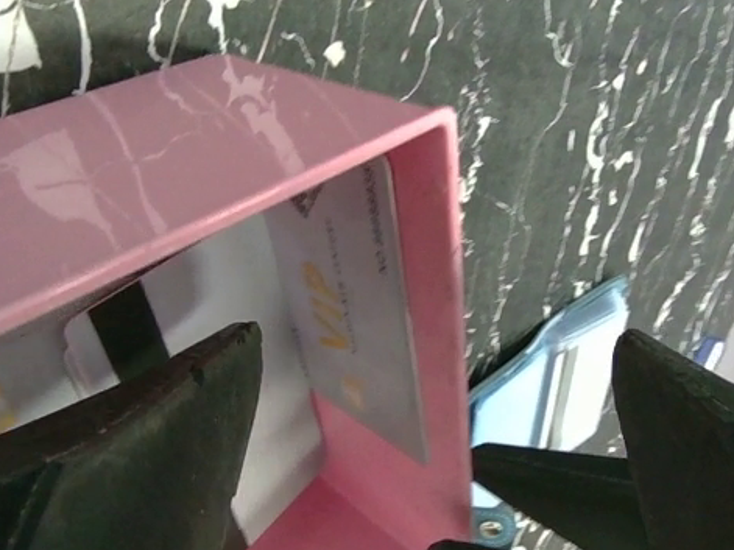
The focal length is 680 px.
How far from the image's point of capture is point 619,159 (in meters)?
0.33

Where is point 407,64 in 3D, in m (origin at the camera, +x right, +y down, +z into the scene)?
(0.012, -0.063, 0.199)

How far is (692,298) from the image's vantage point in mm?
533

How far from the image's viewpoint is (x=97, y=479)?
0.280ft

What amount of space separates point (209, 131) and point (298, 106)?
17mm

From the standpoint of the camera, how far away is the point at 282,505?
0.23 m

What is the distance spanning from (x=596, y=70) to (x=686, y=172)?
0.538 feet

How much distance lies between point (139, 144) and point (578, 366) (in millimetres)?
291

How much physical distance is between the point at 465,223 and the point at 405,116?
0.466 feet

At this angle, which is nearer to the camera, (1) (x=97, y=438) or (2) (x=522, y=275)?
(1) (x=97, y=438)

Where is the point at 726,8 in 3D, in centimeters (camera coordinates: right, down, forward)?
(19.7, -14.6, 34.4)

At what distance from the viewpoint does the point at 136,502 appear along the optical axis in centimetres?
9.5

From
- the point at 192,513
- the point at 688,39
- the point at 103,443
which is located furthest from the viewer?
the point at 688,39

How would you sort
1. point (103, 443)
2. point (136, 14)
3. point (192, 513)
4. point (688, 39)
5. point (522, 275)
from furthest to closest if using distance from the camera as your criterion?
1. point (688, 39)
2. point (522, 275)
3. point (136, 14)
4. point (192, 513)
5. point (103, 443)

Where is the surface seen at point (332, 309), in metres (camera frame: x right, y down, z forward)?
(-0.008, 0.009, 0.176)

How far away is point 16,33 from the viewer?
129 millimetres

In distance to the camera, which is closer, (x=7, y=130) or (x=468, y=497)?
(x=7, y=130)

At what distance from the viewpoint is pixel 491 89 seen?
0.23m

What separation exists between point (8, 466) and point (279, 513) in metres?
0.16

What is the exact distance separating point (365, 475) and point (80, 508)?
14.4 centimetres

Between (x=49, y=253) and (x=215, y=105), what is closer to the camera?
(x=49, y=253)

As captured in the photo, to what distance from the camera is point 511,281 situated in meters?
0.30

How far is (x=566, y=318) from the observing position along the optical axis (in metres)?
0.35
